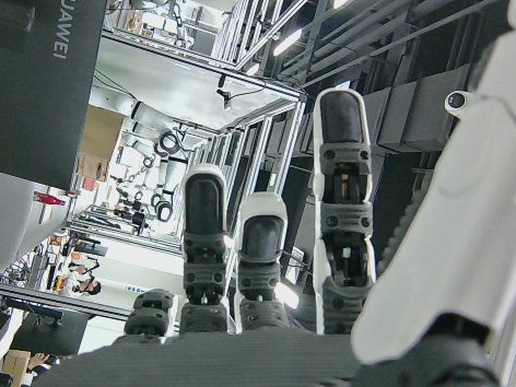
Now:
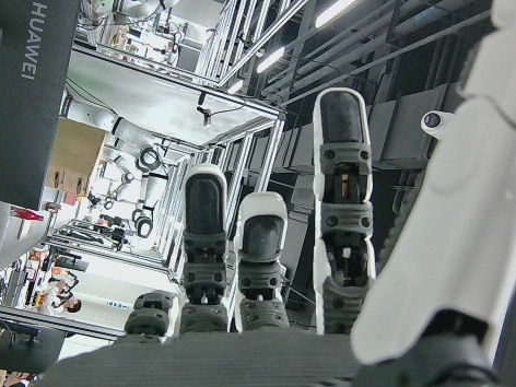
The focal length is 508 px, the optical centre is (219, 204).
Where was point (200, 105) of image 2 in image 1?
[220, 87]
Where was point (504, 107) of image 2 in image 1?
moved
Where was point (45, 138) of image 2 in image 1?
[77, 118]
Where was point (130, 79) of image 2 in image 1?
[149, 62]
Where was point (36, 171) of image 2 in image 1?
[68, 151]
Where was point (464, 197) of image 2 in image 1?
moved
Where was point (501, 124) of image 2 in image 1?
moved
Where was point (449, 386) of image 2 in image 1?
on the gripper
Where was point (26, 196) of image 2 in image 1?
[59, 176]
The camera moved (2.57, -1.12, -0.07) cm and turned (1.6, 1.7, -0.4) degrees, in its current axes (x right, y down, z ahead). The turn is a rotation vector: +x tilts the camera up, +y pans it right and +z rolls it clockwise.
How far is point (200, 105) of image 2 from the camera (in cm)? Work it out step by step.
Match in image 1: (220, 87)
Lens distortion: small
With the camera's turn undone = (220, 87) rotated by (-1.6, -1.7, 0.4) degrees = (206, 102)
Shift in x = 206 - 200 = 6 px, too small to triangulate
Depth ≈ 231.6 cm
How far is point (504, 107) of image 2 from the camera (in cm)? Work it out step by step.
Match in image 1: it moved, so can't triangulate
Depth ≈ 8.8 cm
